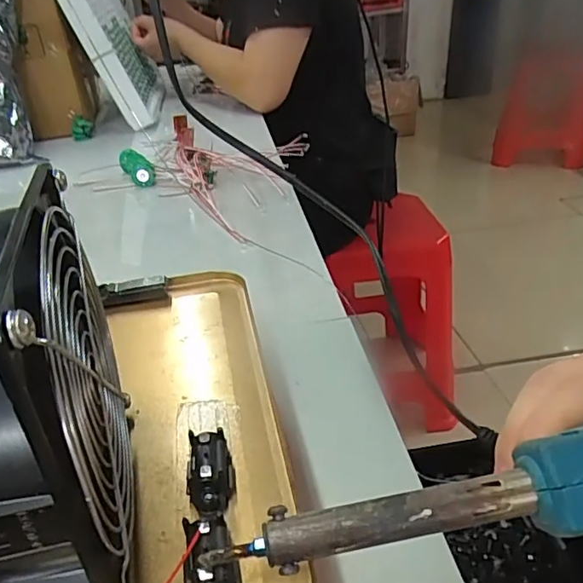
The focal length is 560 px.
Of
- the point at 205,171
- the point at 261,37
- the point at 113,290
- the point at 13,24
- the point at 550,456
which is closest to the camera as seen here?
the point at 550,456

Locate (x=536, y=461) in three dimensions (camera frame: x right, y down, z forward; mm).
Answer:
(71, 50, 165)

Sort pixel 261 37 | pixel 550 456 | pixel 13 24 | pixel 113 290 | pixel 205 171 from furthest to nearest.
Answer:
pixel 261 37 → pixel 13 24 → pixel 205 171 → pixel 113 290 → pixel 550 456

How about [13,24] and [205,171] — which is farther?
[13,24]

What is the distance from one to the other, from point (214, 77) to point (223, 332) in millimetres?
825

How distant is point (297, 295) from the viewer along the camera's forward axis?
0.440 m

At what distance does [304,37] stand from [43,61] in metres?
0.412

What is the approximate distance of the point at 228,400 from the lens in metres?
0.259

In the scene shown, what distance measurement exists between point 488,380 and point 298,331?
4.024 feet

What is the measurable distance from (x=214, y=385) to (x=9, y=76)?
754 mm

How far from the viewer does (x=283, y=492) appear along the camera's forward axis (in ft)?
0.700

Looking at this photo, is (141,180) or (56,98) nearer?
(141,180)

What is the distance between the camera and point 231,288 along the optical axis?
0.350 m

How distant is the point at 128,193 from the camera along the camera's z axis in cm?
71.2

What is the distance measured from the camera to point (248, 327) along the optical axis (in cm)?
31.5

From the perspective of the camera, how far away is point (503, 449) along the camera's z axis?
0.706ft

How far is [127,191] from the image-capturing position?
2.333 ft

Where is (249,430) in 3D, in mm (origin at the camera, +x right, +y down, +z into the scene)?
(-19, 62, 244)

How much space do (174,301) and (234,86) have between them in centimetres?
77.7

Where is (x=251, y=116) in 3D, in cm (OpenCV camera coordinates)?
(-6.8, -29.0, 95.0)

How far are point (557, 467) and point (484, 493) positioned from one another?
0.022m

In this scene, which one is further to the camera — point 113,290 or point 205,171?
point 205,171

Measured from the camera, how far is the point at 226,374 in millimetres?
276
